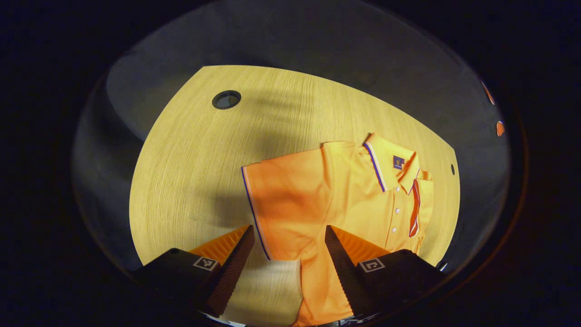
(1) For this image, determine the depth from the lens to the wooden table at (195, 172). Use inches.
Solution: approximately 7.1 inches
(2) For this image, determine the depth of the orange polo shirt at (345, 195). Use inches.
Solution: approximately 8.1 inches
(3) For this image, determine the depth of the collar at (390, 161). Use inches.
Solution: approximately 9.5 inches
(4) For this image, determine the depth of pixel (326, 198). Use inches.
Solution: approximately 8.0 inches
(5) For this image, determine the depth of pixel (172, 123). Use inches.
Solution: approximately 7.6 inches
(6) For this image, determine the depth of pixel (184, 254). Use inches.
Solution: approximately 2.5 inches
